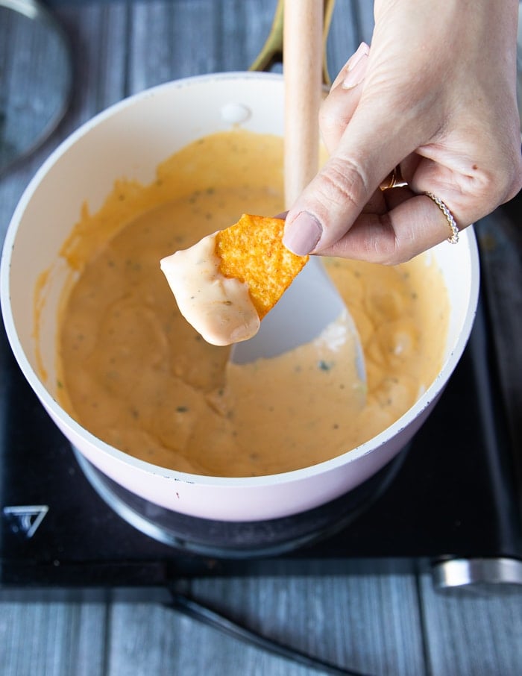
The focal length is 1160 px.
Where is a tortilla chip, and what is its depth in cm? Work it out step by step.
Position in the image: (259, 259)
Opposite edges: (238, 221), (280, 298)
Span in pixels = √((280 − 238)² + (298 − 221)²) = 88 px
True span ≈ 2.9 cm
Depth = focal length × true span / span in pixels = 1160 × 2.9 / 88 = 38.2 cm
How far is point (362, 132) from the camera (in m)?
0.335
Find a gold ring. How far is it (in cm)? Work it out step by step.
Position in the image: (447, 217)
Opposite edges: (432, 192), (458, 240)
Span in pixels = √((458 − 432)² + (240 − 192)²) = 55 px
True span ≈ 1.7 cm
Depth = focal length × true span / span in pixels = 1160 × 1.7 / 55 = 35.9 cm
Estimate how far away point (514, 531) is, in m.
0.434
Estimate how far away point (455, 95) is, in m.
0.345
